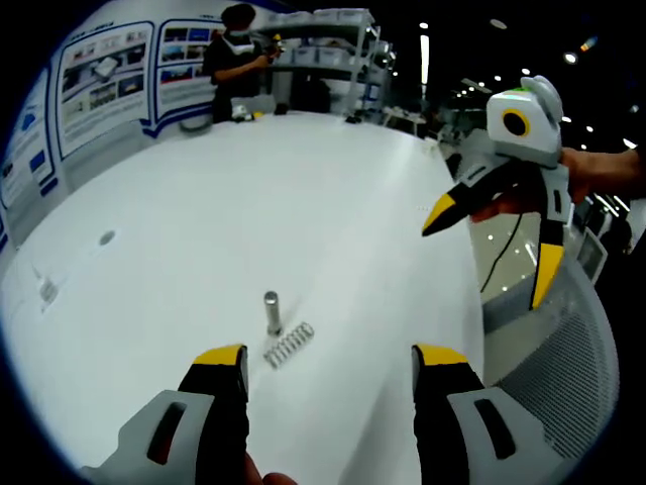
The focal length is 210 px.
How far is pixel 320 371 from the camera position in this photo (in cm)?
16.9

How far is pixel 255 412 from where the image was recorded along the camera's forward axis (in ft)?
0.428

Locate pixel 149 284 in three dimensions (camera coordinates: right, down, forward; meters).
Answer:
(-0.220, 0.046, 0.197)

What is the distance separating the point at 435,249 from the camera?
0.326 metres

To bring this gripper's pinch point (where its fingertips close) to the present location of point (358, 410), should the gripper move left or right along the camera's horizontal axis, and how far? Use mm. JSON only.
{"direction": "right", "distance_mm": 24}

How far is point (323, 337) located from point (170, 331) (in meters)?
0.161

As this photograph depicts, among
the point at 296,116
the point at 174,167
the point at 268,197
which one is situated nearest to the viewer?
the point at 268,197

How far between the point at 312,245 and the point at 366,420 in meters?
0.224

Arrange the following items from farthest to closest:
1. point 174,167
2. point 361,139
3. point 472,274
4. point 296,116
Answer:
point 296,116
point 361,139
point 174,167
point 472,274

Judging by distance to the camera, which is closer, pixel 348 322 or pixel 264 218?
pixel 348 322

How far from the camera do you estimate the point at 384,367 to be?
6.97 inches

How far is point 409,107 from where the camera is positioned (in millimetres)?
4580

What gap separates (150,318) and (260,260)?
158 millimetres

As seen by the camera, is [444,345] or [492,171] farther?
[444,345]

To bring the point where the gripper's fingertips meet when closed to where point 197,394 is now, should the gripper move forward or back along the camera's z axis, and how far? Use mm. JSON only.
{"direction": "back", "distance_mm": 62}

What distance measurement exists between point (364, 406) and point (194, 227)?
1.058 feet

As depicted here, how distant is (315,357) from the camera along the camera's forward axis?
17.9cm

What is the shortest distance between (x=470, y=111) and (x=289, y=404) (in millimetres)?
7011

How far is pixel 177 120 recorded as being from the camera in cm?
149.2

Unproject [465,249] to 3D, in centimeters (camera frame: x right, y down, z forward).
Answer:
(26.2, 0.4, 34.2)

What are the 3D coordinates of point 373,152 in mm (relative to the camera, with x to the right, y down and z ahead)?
(172, -344, 710)

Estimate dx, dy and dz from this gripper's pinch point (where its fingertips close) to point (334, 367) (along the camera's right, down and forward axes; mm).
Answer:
(4, 51, 58)

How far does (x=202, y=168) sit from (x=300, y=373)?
0.512 metres

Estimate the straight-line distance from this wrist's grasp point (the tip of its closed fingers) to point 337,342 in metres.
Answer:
0.085

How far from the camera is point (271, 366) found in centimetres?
16.6

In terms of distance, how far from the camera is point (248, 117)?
0.942 m

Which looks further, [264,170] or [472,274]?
[264,170]
